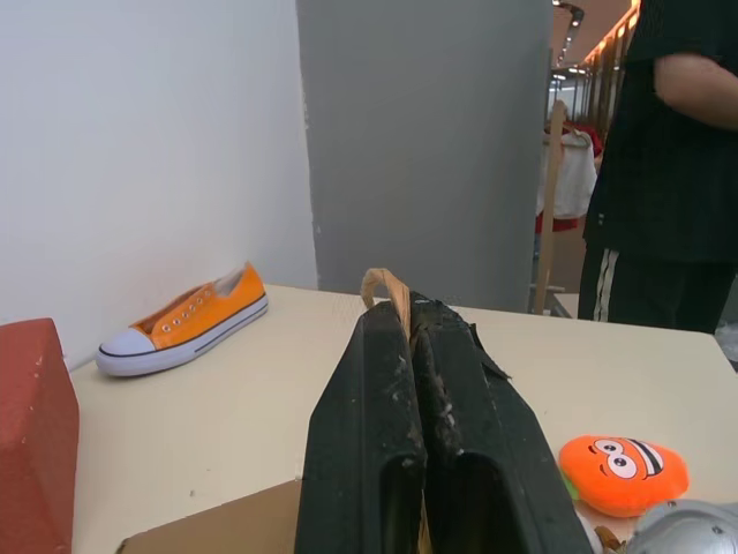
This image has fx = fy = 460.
Camera distance of the spot at (662, 526)? Answer: Roughly 23.2 cm from the viewpoint.
depth from camera for the spot at (231, 291) Answer: The spot at (231, 291) sits about 68.7 cm away.
Compare the spot at (291, 94) with the spot at (360, 332): which one is closer to the camera? Answer: Going with the spot at (360, 332).
closer one? the spot at (226, 298) / the spot at (451, 401) Answer: The spot at (451, 401) is in front.
Depth of the spot at (450, 102) from the viewer? Answer: The spot at (450, 102) sits about 91.3 cm away.
